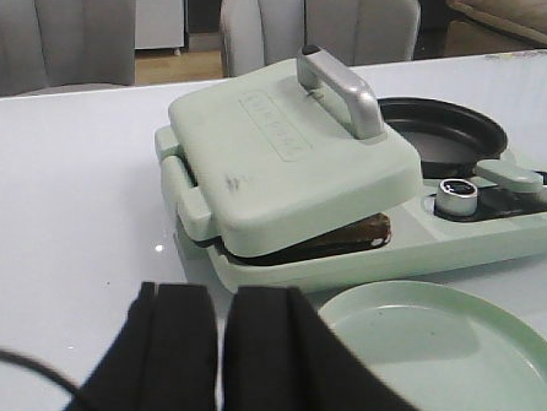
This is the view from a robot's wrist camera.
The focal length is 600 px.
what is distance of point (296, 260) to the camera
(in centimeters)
46.7 centimeters
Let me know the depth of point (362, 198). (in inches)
17.8 inches
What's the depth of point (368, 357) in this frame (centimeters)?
45.6 centimeters
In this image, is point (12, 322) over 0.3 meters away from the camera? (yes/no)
Yes
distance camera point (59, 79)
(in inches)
67.2 inches
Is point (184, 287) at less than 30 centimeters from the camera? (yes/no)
Yes
